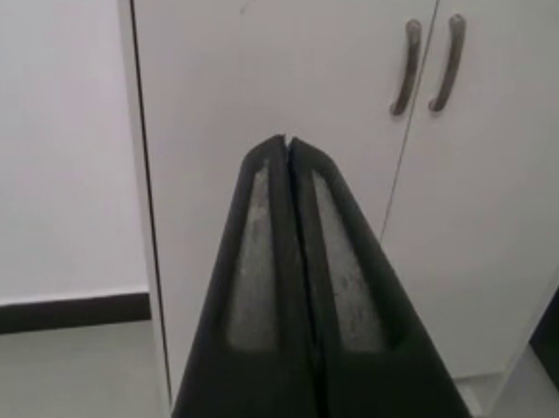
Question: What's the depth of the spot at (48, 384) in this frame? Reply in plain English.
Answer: Measured from the camera, the spot at (48, 384) is 0.977 m away.

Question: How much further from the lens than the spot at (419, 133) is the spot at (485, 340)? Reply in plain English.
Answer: Along the optical axis, the spot at (485, 340) is offset behind the spot at (419, 133) by 0.274 m.

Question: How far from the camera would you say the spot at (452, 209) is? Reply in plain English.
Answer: The z-distance from the camera to the spot at (452, 209) is 0.655 m.

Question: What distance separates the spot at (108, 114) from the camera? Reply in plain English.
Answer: Seen from the camera, the spot at (108, 114) lies at a depth of 0.793 m.

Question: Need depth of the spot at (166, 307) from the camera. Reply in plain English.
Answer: The depth of the spot at (166, 307) is 0.656 m.

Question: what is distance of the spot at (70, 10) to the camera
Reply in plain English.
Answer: Relative to the camera, the spot at (70, 10) sits at a depth of 0.691 m.

